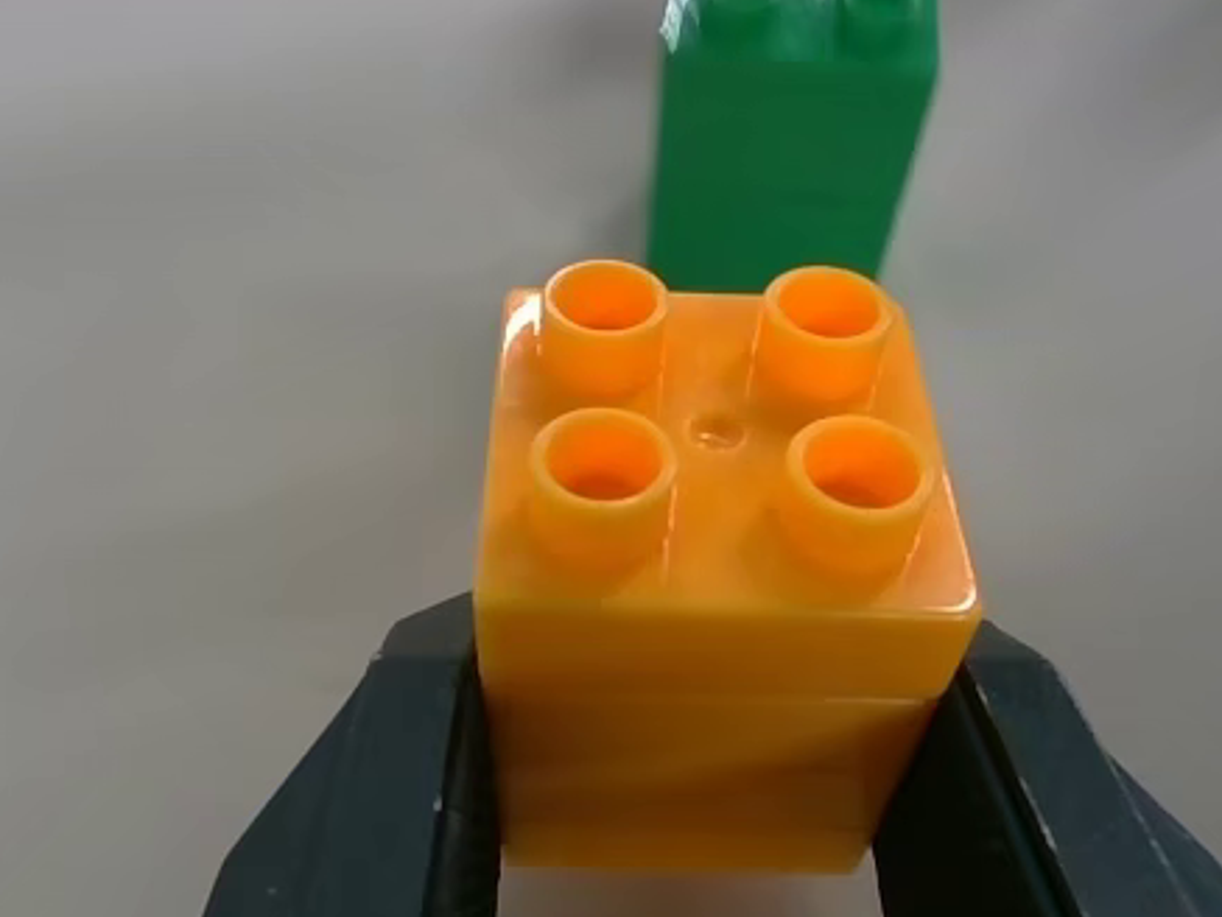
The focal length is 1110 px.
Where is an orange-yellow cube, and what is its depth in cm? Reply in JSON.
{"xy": [728, 602], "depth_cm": 7.1}
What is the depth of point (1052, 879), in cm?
6.2
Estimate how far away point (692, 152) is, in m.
0.133
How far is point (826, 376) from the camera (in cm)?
8.0
